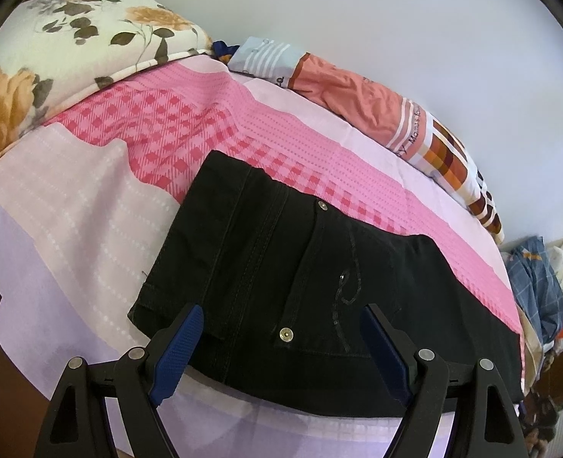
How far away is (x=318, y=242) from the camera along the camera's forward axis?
0.18m

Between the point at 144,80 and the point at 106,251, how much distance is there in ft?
1.09

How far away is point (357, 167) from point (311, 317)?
0.29 meters

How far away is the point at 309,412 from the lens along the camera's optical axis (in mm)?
120

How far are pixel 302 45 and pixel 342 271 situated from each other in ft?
2.02

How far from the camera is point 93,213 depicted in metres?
0.13

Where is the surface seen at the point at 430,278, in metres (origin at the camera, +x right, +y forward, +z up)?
(0.187, 0.250, -0.060)

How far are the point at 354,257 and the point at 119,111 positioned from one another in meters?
0.32

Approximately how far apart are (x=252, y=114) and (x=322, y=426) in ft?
1.29

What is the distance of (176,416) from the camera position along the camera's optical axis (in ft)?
0.31

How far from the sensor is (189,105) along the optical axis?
0.29m

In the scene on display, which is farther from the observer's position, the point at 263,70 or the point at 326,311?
the point at 263,70

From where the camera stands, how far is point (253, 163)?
10.45 inches

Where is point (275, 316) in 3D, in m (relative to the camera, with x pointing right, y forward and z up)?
(-0.004, 0.145, -0.056)

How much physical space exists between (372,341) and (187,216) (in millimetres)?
127

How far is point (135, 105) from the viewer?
0.787 feet

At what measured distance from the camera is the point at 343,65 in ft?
1.68

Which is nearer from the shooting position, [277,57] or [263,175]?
[263,175]

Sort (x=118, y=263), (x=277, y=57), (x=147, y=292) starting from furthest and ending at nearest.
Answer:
(x=277, y=57) → (x=118, y=263) → (x=147, y=292)

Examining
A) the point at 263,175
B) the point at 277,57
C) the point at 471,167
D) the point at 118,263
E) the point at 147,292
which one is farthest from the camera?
the point at 471,167

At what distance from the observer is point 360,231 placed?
20.6cm

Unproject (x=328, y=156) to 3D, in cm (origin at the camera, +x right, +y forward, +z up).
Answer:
(7.2, 34.6, 11.1)

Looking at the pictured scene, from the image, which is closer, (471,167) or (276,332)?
(276,332)
